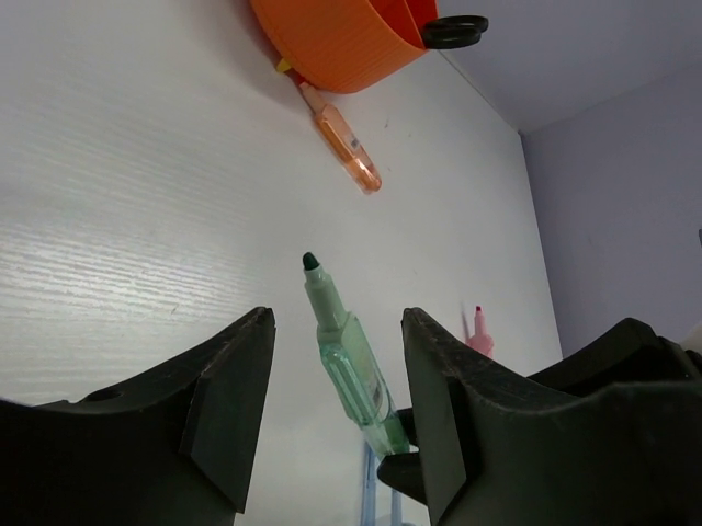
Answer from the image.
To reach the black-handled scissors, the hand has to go right.
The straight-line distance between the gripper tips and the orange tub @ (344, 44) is nine inches.
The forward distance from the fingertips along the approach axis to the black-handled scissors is ten inches.
